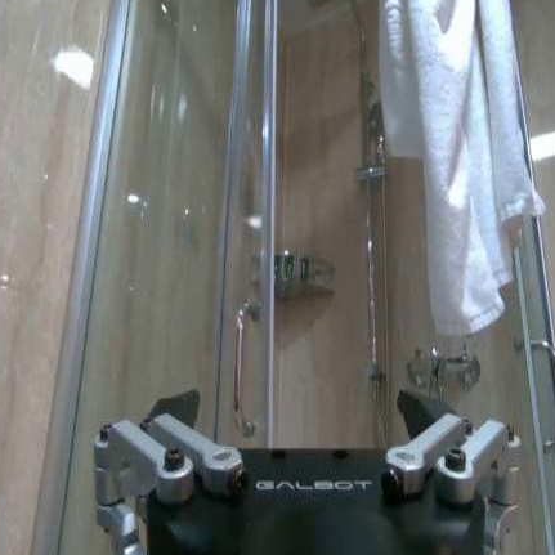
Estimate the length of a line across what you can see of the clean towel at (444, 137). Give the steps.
Actual size ≈ 22.6 cm
Opposite edges: (390, 147), (519, 125)
Size in the image = √((519 - 390)² + (147 - 125)²) = 131 px
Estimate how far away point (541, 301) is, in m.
0.85
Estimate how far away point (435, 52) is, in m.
0.65
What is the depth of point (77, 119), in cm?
94.9
